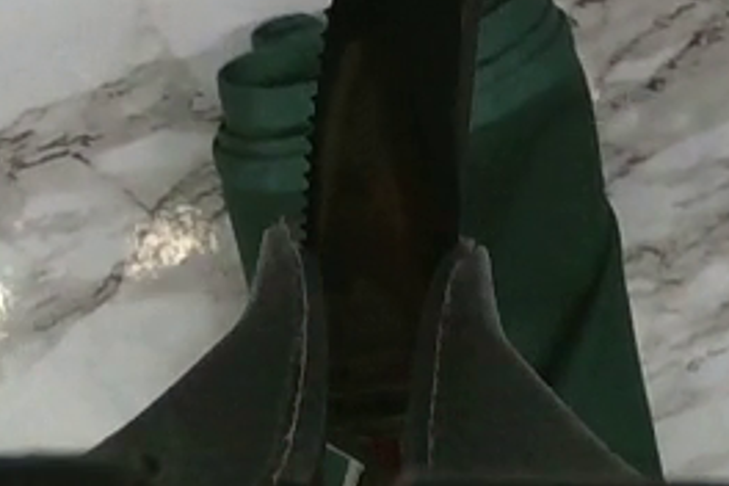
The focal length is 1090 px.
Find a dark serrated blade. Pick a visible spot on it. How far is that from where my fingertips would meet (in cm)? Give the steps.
Where the fingertips would meet: pixel (394, 271), depth ≈ 14.9 cm
Dark serrated blade: pixel (399, 40), depth ≈ 12.4 cm
Ahead = object depth - fingertip depth = 12.4 - 14.9 = -2.5 cm
Right of the fingertips ≈ 0.2 cm
Down from the fingertips ≈ -3.0 cm
Straight-line distance = √(ahead² + right² + down²) = √((-2.5)² + 0.2² + (-3.0)²) = 3.9 cm
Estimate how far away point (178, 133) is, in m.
0.231
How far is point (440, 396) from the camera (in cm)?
9.1
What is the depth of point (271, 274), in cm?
12.5
